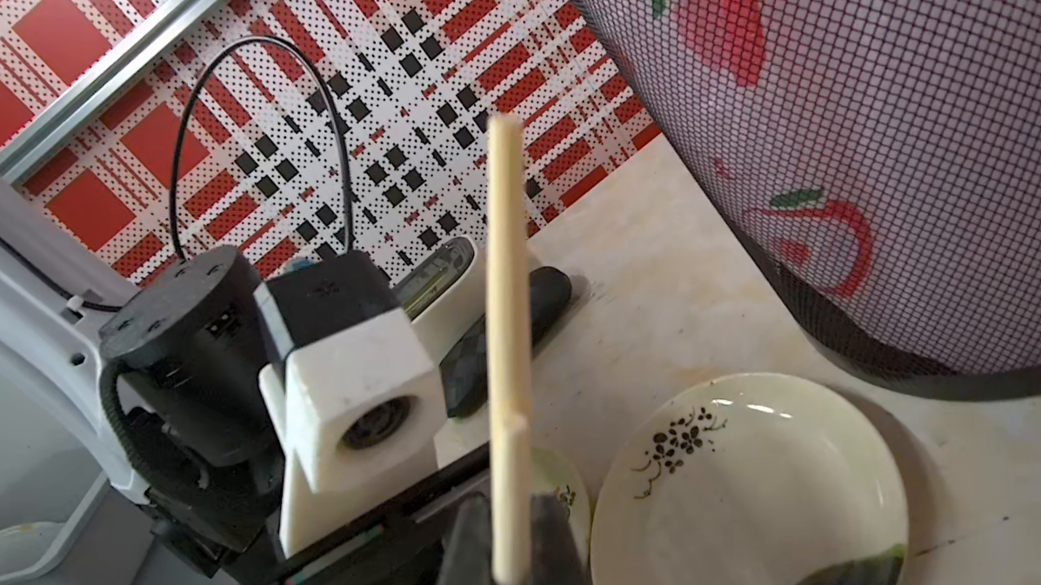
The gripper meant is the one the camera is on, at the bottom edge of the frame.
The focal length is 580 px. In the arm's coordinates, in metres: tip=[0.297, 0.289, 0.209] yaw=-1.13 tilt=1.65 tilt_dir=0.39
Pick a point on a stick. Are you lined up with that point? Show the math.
Stick: pixel (510, 579)
Where the gripper would land if lowered vertically: below the image
Error right in the image ≈ 0.007 m
Error up in the image ≈ -0.015 m (measured parallel to the ground, though from here the point appears above the landing spot)
Image right, in the arm's axes = (cos(yaw), sin(yaw)) = (cos(-1.13), sin(-1.13)) = (0.427, -0.904)
Image up, in the arm's axes = (-sin(yaw), cos(yaw)) = (0.904, 0.427)
Move = error right · image right + error up · image up = 0.007 · (0.427, -0.904) + (-0.015) · (0.904, 0.427) = (-0.011, -0.013) m
Target = tip + move = (0.297, 0.289) + (-0.011, -0.013) = (0.286, 0.276) m
Distance to move = √((-0.011)² + (-0.013)²) = 0.017 m
Lined up (within 0.02 m)? 0.017 < 0.02, so yes
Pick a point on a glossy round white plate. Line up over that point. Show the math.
Glossy round white plate: pixel (753, 499)
Where the gripper would land if lowered vertically: below the image
Error right in the image ≈ 0.017 m
Error up in the image ≈ 0.157 m
Image right, in the arm's axes = (cos(yaw), sin(yaw)) = (cos(-1.13), sin(-1.13)) = (0.427, -0.904)
Image up, in the arm's axes = (-sin(yaw), cos(yaw)) = (0.904, 0.427)
Move = error right · image right + error up · image up = 0.017 · (0.427, -0.904) + 0.157 · (0.904, 0.427) = (0.149, 0.052) m
Target = tip + move = (0.297, 0.289) + (0.149, 0.052) = (0.446, 0.341) m
Distance to move = √(0.149² + 0.052²) = 0.158 m
Lined up already (within 0.02 m)? 0.158 ≥ 0.02, so no
